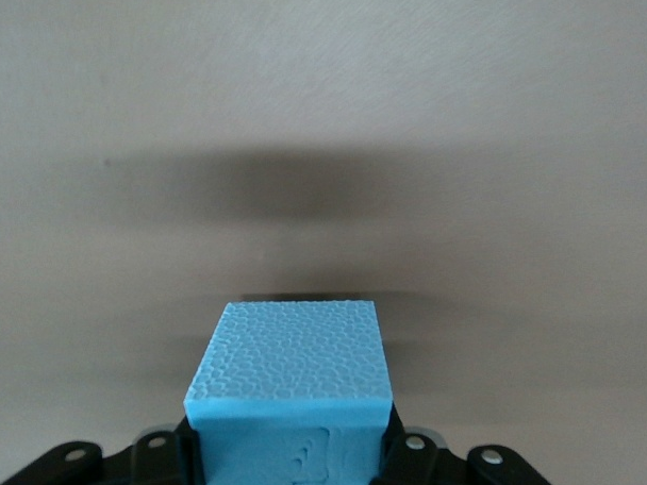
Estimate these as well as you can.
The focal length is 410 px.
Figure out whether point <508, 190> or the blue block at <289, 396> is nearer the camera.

The blue block at <289, 396>

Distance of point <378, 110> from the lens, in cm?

About 14.2 centimeters

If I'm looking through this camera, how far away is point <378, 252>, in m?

About 0.160 meters

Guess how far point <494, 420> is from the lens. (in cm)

About 18.6 centimeters

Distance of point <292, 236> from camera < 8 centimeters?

Nope

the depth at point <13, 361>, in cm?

About 18.1 centimeters

